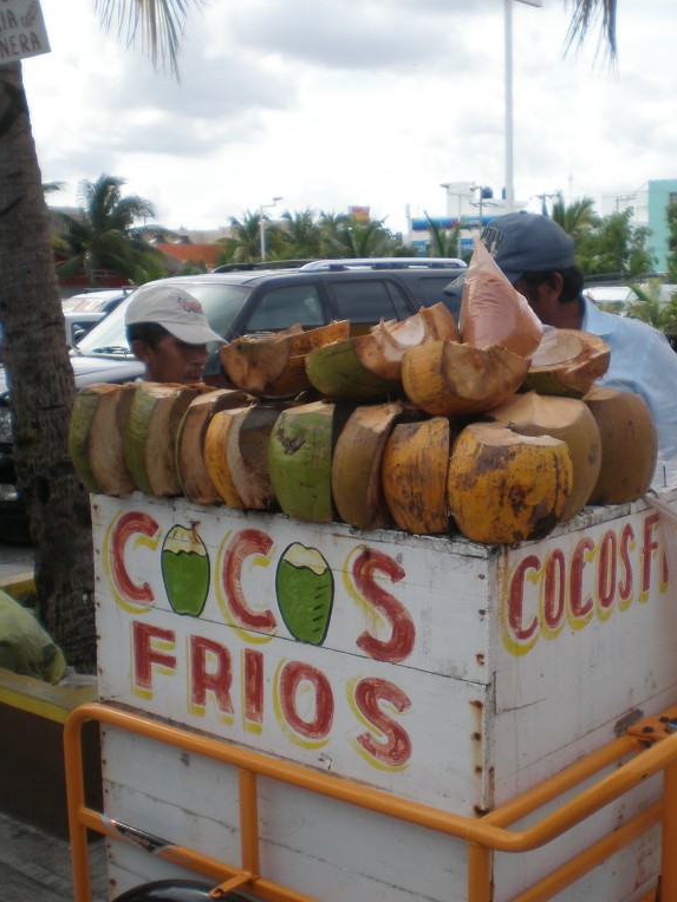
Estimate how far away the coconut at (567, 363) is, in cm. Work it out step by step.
Opposite edges: (530, 364), (609, 364)
Actual size: about 15.3 cm
Size in the image = 609 - 530 = 79 px
Focal length: about 1120 px
Distance from the camera = focal length * actual size / size in the image = 1120 * 15.3 / 79 = 216.9 cm
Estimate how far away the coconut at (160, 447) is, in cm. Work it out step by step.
Opposite edges: (168, 385), (149, 495)
Actual size: about 23.2 cm
Size in the image = sqrt((168 - 149)^2 + (495 - 385)^2) = 112 px
Distance from the camera = focal length * actual size / size in the image = 1120 * 23.2 / 112 = 232.0 cm
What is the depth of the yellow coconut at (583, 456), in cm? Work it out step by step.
Opposite edges: (513, 396), (587, 504)
Actual size: about 23.0 cm
Size in the image = sqrt((587 - 513)^2 + (504 - 396)^2) = 131 px
Distance from the camera = focal length * actual size / size in the image = 1120 * 23.0 / 131 = 196.6 cm
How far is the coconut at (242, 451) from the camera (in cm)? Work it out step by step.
Opposite edges: (254, 403), (254, 510)
Actual size: about 20.4 cm
Size in the image = 510 - 403 = 107 px
Distance from the camera = focal length * actual size / size in the image = 1120 * 20.4 / 107 = 213.5 cm
